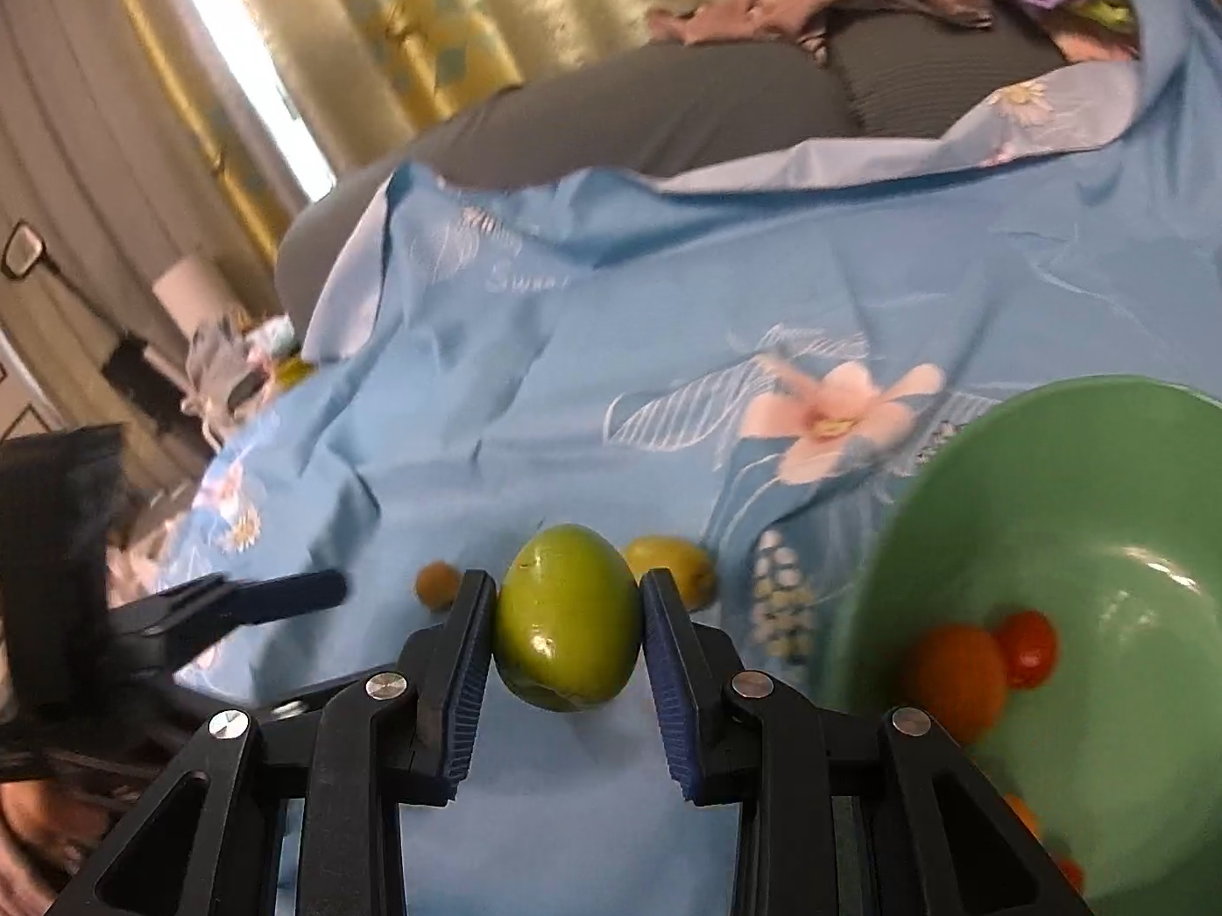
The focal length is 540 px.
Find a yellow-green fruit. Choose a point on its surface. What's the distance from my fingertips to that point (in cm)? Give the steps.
Where the fingertips would meet: pixel (572, 593), depth: about 12.9 cm
Yellow-green fruit: pixel (690, 565), depth: about 20.8 cm
Ahead = object depth - fingertip depth = 20.8 - 12.9 = 7.9 cm
Right of the fingertips: about 4.8 cm
Down from the fingertips: about 1.1 cm
Distance = sqrt(ahead^2 + right^2 + down^2) = sqrt(7.9^2 + 4.8^2 + 1.1^2) = 9.3 cm
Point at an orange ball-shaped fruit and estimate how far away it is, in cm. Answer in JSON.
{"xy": [953, 672], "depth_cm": 12.2}
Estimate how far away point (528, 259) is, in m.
0.547
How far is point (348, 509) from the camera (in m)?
0.348
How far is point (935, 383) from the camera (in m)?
0.209
